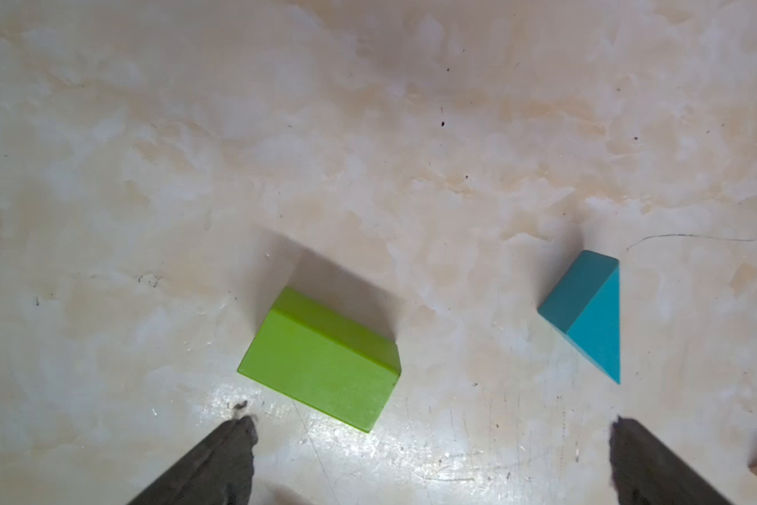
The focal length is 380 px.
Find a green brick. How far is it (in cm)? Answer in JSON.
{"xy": [315, 356], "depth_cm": 15.4}
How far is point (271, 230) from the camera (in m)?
0.174
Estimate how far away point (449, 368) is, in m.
0.196
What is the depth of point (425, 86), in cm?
17.9
